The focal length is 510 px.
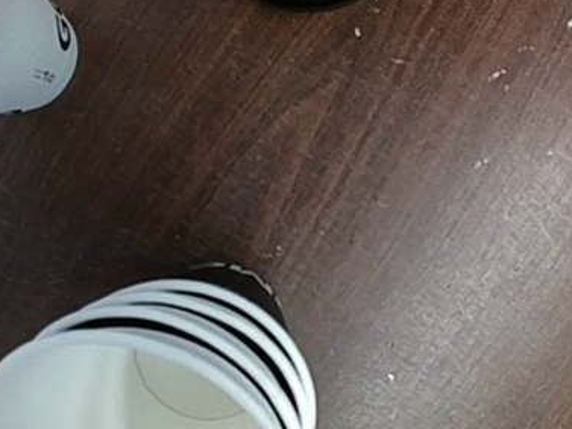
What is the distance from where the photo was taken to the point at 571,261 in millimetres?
256

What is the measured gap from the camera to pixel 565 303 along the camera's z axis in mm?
258

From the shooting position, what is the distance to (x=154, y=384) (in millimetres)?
203

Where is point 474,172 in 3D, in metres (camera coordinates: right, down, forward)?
(0.097, -0.023, 0.254)

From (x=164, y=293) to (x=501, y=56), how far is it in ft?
0.69

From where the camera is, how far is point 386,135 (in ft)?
0.83

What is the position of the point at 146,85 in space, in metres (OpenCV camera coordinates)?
(-0.071, -0.068, 0.253)

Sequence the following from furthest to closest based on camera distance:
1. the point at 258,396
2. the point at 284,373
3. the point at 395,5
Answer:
the point at 395,5 > the point at 284,373 > the point at 258,396

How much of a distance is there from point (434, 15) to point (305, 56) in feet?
0.23

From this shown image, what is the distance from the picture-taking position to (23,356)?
0.10 metres

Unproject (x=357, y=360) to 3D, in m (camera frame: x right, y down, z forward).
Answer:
(0.039, 0.077, 0.263)

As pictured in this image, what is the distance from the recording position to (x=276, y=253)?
10.21 inches

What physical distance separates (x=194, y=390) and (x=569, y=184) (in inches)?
8.70

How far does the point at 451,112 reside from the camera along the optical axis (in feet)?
0.82

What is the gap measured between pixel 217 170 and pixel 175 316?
0.465 ft

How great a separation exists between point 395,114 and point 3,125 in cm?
21.3

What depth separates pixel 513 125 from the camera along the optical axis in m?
0.25

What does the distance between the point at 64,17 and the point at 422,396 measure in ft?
0.92

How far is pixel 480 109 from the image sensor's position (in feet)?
0.82

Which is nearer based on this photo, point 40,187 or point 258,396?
point 258,396

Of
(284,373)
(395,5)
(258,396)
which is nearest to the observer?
(258,396)

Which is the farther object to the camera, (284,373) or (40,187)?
(40,187)

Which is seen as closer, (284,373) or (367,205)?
(284,373)
